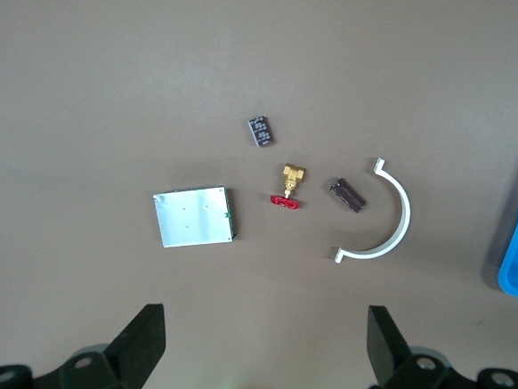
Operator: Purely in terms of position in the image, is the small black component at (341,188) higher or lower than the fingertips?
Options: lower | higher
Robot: higher
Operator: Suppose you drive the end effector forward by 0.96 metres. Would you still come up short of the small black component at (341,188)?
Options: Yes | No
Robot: No
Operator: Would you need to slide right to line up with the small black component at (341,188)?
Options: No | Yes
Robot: Yes
